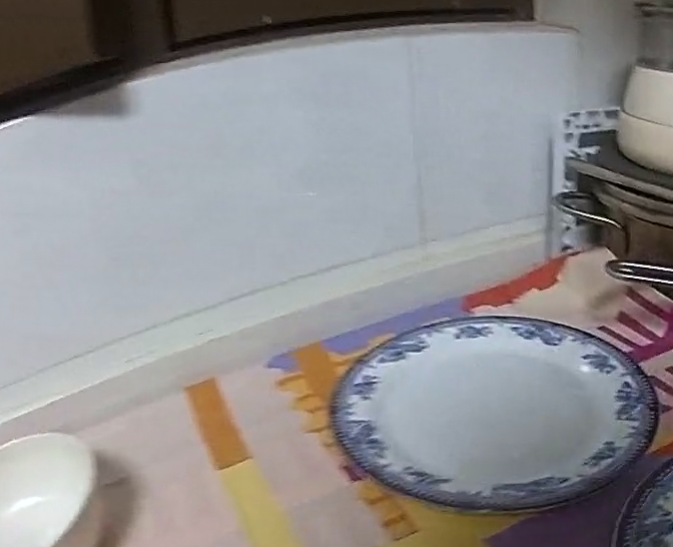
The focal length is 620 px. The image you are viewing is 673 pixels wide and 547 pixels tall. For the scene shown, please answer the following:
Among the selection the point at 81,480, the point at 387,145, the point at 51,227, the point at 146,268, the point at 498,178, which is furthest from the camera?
the point at 498,178

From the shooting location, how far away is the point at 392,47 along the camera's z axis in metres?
0.46

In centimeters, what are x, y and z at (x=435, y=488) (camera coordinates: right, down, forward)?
(5.3, 11.6, 31.7)

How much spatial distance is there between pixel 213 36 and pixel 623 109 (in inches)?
13.33

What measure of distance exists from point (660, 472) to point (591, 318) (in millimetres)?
214

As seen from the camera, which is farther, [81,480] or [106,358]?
[106,358]

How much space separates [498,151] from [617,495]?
0.33 metres

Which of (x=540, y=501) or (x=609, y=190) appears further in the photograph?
(x=609, y=190)

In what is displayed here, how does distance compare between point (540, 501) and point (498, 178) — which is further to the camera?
point (498, 178)

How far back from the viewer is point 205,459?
387 millimetres

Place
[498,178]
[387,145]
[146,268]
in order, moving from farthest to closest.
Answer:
[498,178] → [387,145] → [146,268]

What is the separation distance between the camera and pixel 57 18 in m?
0.33

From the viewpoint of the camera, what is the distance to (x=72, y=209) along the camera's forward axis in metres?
0.41

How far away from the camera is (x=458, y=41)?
1.570 feet

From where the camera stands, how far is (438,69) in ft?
1.58

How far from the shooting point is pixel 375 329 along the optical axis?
0.50 m

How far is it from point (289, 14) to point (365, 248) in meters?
0.21

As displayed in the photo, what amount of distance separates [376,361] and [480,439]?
112mm

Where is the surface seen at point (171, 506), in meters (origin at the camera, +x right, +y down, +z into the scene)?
(-0.106, 0.137, 0.351)

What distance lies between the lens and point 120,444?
40.8 centimetres

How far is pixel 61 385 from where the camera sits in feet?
1.40

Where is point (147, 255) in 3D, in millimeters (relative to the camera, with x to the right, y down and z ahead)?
(-138, -17, 438)

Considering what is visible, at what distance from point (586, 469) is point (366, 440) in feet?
0.44
